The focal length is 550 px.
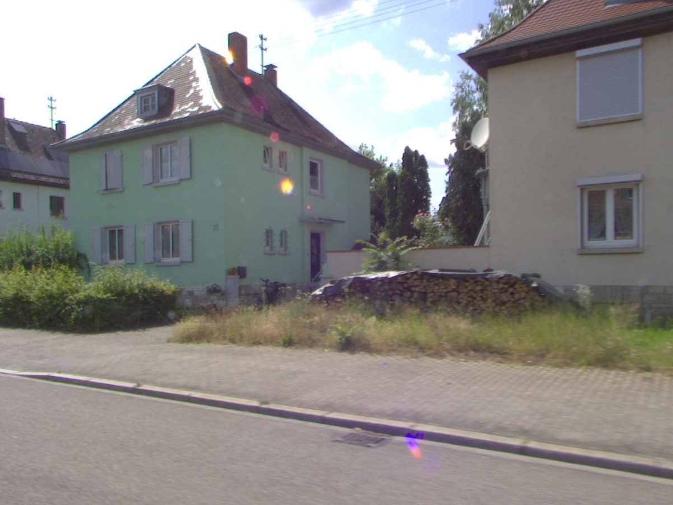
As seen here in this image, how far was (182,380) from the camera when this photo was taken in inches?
319

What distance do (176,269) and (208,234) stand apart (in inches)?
83.1

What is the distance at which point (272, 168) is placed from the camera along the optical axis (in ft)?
73.4

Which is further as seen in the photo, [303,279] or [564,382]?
[303,279]

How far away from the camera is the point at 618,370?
8.03 metres

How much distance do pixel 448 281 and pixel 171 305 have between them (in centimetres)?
919

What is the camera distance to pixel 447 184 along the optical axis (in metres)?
29.6

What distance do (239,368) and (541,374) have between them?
15.3 feet

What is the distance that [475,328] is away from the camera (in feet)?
33.7

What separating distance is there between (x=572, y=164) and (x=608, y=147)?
878 millimetres

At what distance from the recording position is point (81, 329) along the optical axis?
15.0m

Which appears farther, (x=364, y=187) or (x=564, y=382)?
(x=364, y=187)

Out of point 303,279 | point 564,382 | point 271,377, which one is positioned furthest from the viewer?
point 303,279

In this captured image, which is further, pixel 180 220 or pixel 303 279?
pixel 303 279

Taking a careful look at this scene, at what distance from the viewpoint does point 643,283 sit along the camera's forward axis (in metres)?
12.9

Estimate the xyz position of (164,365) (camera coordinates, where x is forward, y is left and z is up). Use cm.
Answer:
(933, 292, -184)

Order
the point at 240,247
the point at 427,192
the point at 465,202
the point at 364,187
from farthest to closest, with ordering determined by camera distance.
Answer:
the point at 427,192 > the point at 364,187 > the point at 465,202 > the point at 240,247

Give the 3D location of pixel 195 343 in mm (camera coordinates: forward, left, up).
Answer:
(12209, 3113, -1943)

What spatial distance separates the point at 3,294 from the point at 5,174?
58.3 feet

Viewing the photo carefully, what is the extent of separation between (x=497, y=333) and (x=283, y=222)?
47.1 ft

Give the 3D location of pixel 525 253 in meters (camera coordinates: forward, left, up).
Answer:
(14.40, -4.95, -0.02)

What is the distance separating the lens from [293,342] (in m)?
11.3

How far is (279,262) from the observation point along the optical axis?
22614 mm
